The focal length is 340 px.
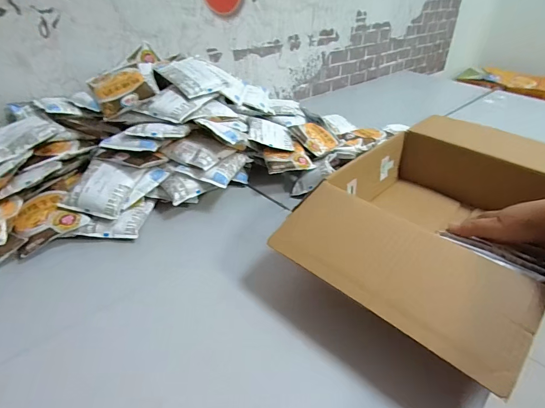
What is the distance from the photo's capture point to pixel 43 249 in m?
0.548

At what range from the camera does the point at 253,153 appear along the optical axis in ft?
2.360

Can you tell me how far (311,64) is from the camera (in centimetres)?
112.8

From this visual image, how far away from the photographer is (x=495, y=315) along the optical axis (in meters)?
0.335

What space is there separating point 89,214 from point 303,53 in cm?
81.5

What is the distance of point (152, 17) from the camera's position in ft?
2.422

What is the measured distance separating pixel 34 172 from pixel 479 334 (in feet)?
2.217

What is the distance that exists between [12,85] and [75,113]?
0.124 m

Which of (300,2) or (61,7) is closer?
(61,7)

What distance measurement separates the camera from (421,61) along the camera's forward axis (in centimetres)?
163.5

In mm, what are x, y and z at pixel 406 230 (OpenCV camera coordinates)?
(172, 33, 425)

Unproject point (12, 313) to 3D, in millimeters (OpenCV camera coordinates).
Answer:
(-331, 141, 465)

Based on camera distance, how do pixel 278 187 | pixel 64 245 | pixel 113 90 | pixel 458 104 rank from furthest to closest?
1. pixel 458 104
2. pixel 278 187
3. pixel 113 90
4. pixel 64 245

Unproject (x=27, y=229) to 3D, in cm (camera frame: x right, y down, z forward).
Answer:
(-37.3, 3.9, 55.5)

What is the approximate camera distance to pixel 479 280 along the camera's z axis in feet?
1.193

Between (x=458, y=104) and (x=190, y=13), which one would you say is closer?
(x=190, y=13)

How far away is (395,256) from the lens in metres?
0.402

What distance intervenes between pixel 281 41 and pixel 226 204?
2.003 ft

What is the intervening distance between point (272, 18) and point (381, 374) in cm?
91.2

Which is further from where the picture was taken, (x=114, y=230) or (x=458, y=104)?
(x=458, y=104)

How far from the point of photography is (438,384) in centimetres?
37.5

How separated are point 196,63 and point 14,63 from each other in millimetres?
307

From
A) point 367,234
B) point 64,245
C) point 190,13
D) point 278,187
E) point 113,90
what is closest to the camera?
point 367,234
